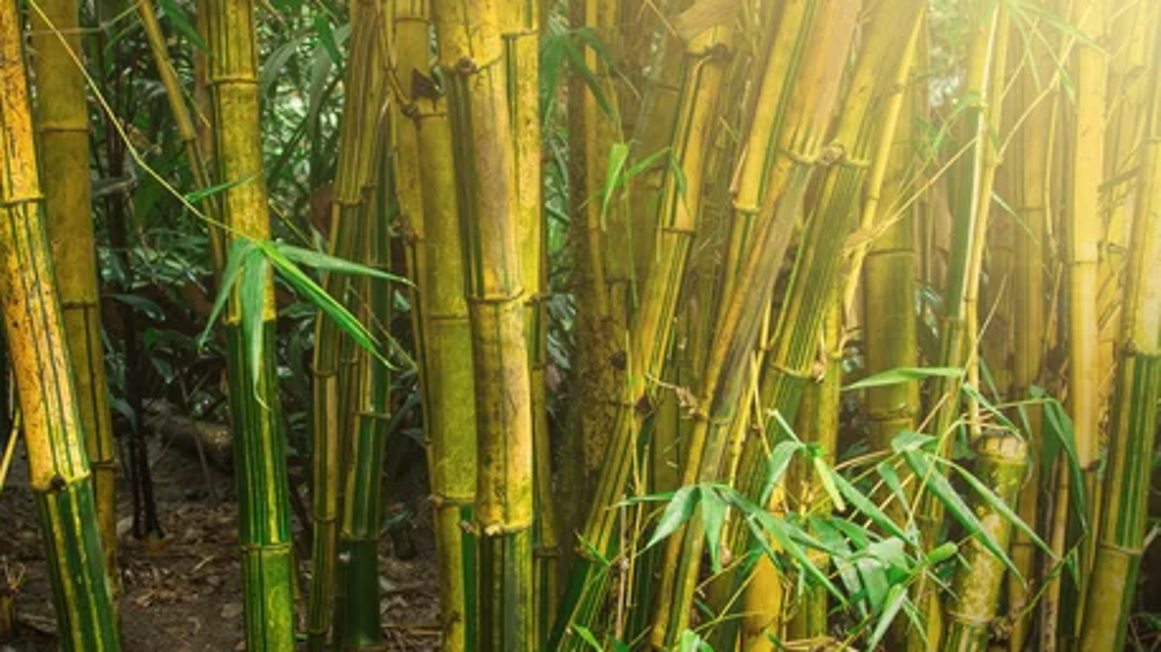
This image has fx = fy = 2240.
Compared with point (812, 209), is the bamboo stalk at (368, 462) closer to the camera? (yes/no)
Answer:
no
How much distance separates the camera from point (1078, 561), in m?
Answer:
around 3.389 m
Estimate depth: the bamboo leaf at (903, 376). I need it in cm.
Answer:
around 282.7 cm
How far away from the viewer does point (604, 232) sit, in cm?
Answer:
around 325.7 cm
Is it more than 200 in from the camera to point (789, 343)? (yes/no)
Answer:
no
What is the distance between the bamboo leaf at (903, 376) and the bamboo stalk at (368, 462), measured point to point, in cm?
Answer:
around 94.9 cm
